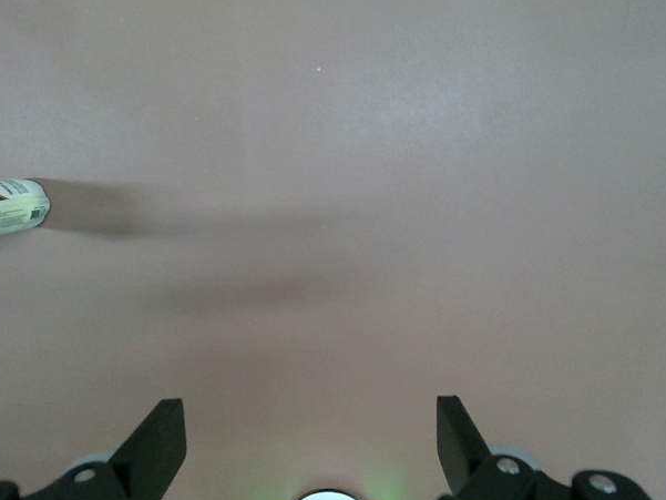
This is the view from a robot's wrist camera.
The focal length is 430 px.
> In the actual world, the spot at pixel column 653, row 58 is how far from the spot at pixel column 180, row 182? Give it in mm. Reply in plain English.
The distance of the spot at pixel column 653, row 58 from the spot at pixel column 180, row 182 is about 674 mm.
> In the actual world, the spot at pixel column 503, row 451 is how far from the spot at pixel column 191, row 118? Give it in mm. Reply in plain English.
The distance of the spot at pixel column 503, row 451 from the spot at pixel column 191, row 118 is about 709 mm.
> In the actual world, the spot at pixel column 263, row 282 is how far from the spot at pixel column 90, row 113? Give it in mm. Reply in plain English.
The distance of the spot at pixel column 263, row 282 from the spot at pixel column 90, row 113 is about 341 mm.
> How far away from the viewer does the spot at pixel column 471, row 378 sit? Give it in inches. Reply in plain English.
The spot at pixel column 471, row 378 appears at a camera distance of 27 in.
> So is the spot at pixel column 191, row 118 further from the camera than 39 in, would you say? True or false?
false
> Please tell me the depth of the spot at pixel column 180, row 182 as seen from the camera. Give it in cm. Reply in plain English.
The z-distance from the camera to the spot at pixel column 180, row 182 is 62 cm.
